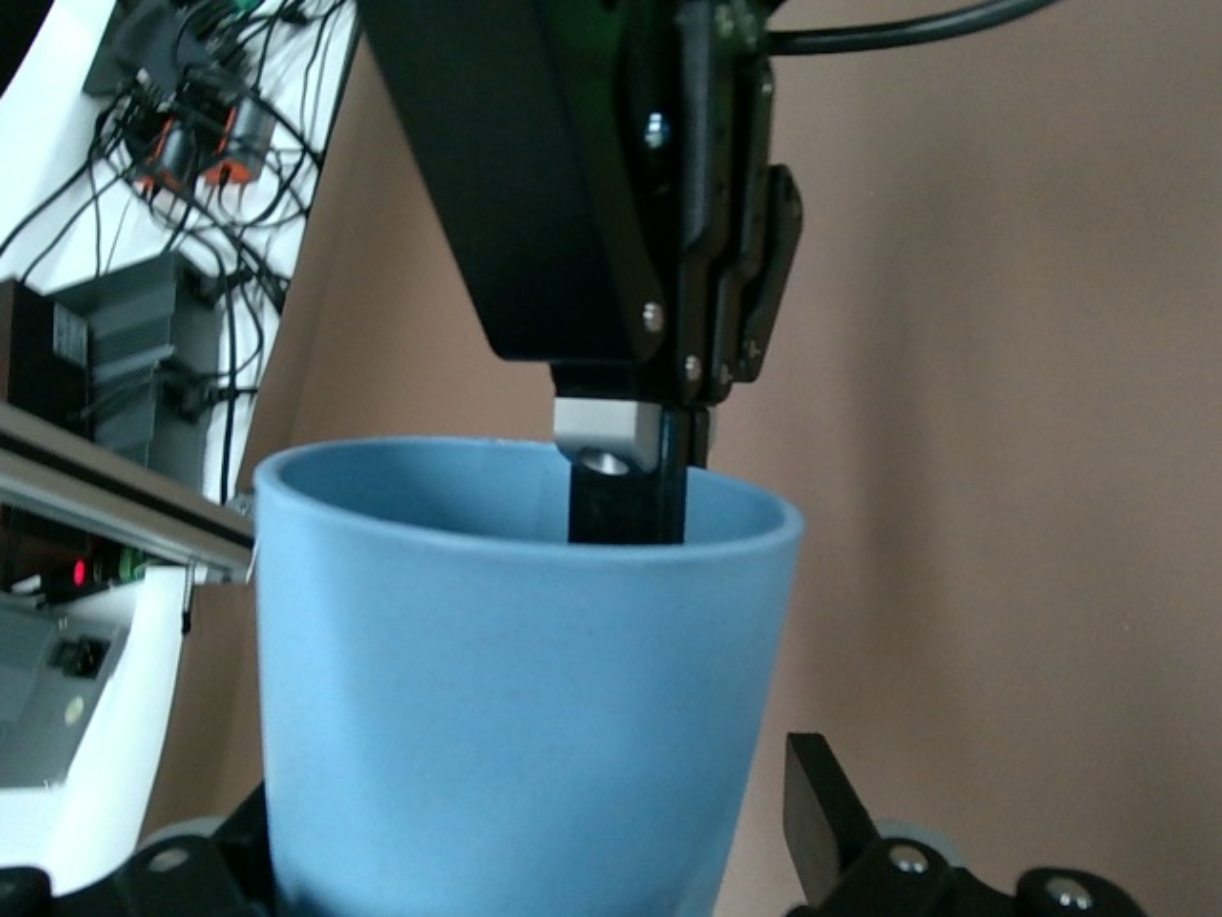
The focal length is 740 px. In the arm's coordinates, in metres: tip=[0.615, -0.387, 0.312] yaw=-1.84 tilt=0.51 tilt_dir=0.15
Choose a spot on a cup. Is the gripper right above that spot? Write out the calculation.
Cup: pixel (518, 690)
Going straight down, the gripper lands at: (570, 746)
Offset right in the image ~ 0.015 m, after correcting for the viewing angle (in raw pixels, the point is left of the landing spot)
Offset up in the image ~ 0.006 m
Image right, in the arm's axes = (cos(yaw), sin(yaw)) = (cos(-1.84), sin(-1.84)) = (-0.266, -0.964)
Image up, in the arm's axes = (-sin(yaw), cos(yaw)) = (0.964, -0.266)
Move = offset right * image right + offset up * image up = 0.015 * (-0.266, -0.964) + 0.006 * (0.964, -0.266) = (0.002, -0.016) m
Goal = tip + move = (0.615, -0.387) + (0.002, -0.016) = (0.617, -0.403) m
Length of the move = sqrt(0.002**2 + (-0.016)**2) = 0.016 m
Lined up (within 0.02 m)? 0.016 < 0.02, so yes
